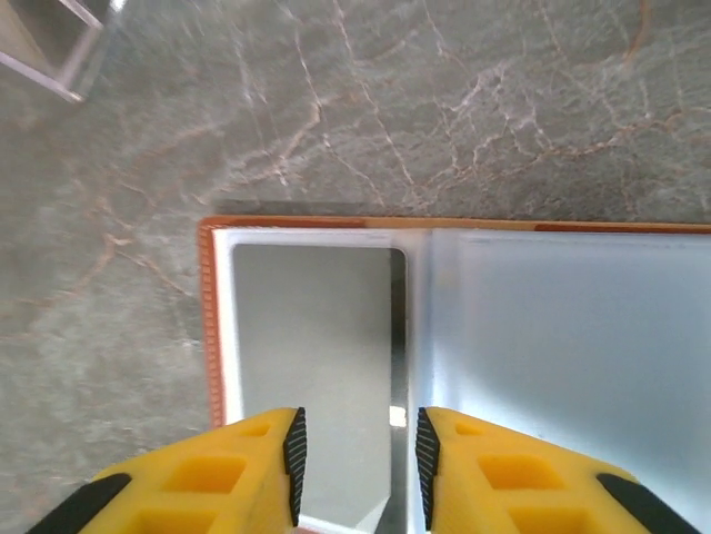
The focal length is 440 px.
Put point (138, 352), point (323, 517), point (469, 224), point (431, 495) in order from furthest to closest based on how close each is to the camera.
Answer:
point (138, 352)
point (323, 517)
point (469, 224)
point (431, 495)

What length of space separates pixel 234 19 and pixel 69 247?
0.401 ft

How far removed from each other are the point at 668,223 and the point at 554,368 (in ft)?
0.13

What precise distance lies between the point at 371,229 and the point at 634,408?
73 mm

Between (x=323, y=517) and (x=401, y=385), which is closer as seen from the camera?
(x=401, y=385)

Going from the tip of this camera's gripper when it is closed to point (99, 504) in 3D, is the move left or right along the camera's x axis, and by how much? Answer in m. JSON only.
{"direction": "left", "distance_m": 0.034}

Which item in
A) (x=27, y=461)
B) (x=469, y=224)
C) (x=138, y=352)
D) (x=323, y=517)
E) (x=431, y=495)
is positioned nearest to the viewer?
(x=431, y=495)

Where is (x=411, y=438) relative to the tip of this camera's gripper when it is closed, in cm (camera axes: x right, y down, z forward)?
(1.4, 1.3, 2.6)

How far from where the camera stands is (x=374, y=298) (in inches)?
4.50

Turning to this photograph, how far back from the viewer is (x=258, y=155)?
0.14 meters

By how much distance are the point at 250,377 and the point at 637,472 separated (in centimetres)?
10.7

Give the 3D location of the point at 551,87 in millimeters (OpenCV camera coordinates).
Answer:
(44, -40, 99)

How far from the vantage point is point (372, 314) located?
115 mm

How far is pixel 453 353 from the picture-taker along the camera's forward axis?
108 mm

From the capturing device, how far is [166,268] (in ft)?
0.53

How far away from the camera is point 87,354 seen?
0.19 metres

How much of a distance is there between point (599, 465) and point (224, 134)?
0.430 feet

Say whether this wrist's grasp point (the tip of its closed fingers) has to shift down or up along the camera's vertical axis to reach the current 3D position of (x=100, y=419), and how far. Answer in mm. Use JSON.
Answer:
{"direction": "down", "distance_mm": 36}

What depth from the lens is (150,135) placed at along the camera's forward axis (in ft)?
0.51

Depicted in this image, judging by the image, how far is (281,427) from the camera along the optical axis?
7.9 centimetres

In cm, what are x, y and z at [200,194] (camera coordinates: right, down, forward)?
(-5.5, -2.4, 14.8)

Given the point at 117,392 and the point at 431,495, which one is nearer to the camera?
the point at 431,495

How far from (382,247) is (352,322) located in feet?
0.07

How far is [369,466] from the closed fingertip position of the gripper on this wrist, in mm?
45

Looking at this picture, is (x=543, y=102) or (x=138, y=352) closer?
(x=543, y=102)

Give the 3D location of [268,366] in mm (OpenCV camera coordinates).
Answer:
(-28, 32, 133)

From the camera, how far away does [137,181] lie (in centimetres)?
16.0
